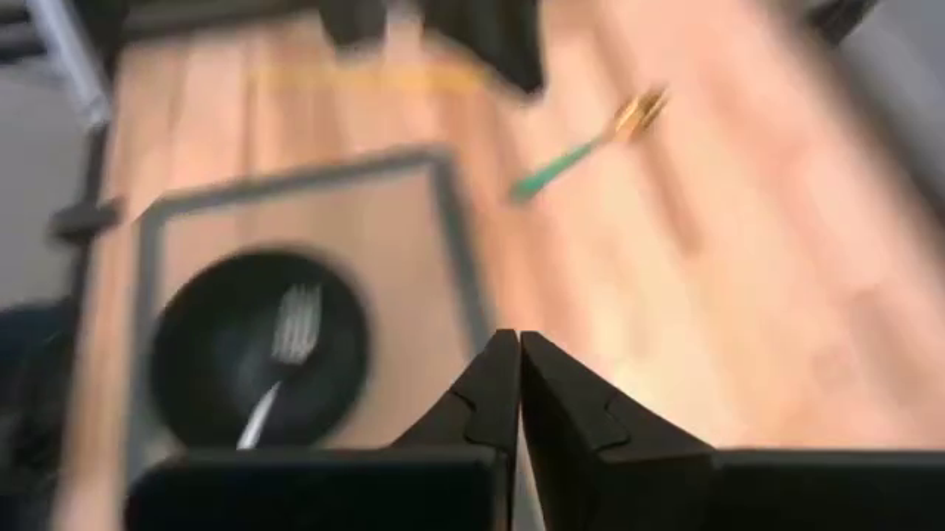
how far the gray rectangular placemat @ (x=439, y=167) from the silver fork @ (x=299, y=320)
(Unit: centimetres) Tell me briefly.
Roughly 18.6 cm in a straight line.

